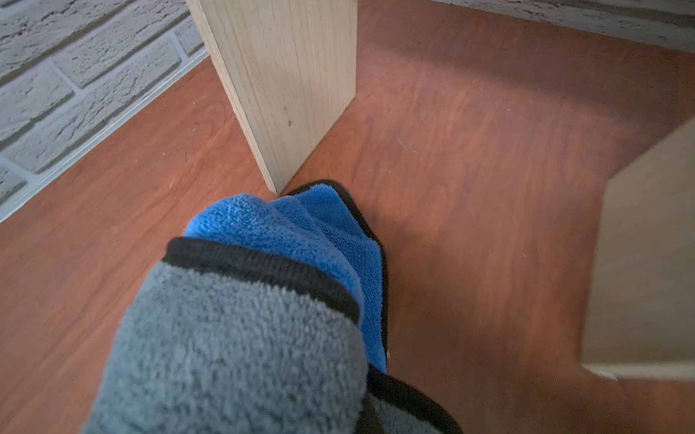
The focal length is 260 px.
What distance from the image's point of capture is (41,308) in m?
0.201

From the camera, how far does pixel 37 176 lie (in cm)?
32.1

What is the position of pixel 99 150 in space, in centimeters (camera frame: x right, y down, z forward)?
(-28.8, -7.2, 28.0)

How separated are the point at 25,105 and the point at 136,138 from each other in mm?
182

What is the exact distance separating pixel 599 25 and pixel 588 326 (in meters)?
0.364

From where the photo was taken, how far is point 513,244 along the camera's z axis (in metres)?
0.217

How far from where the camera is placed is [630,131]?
271 mm

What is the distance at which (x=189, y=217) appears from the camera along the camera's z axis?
23.6 cm

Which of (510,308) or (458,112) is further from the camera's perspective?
(458,112)

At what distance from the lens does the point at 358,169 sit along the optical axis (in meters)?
0.254

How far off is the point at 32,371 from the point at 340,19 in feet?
1.165

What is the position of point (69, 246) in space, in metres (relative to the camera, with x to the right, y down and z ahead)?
(-0.262, 0.026, 0.226)

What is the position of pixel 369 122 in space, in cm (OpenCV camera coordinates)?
(2.2, -9.6, 28.3)

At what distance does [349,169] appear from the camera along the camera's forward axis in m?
0.255

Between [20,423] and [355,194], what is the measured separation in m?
0.286

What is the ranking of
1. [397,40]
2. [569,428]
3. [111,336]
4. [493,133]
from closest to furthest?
[569,428], [111,336], [493,133], [397,40]

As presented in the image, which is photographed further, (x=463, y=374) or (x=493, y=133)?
(x=493, y=133)

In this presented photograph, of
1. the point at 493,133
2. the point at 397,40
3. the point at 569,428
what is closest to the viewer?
the point at 569,428

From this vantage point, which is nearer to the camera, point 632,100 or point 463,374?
point 463,374

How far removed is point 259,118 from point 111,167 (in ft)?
0.691

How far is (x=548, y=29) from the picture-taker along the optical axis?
0.357 metres

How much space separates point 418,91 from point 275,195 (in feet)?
0.650

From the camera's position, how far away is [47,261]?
8.65 inches
